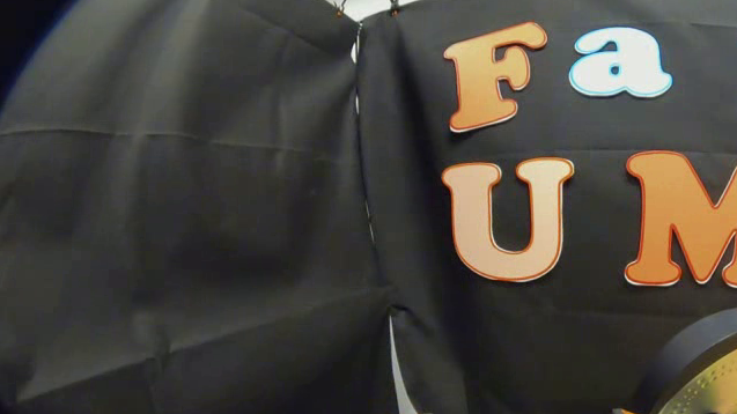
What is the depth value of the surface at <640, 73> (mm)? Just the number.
625
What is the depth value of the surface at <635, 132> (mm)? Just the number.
627
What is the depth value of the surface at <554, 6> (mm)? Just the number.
790
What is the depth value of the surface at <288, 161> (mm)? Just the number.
907
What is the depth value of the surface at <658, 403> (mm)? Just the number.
204
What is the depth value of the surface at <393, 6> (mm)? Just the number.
1159
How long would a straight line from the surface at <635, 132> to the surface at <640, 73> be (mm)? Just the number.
173
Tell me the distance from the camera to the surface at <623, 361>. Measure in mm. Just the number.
594
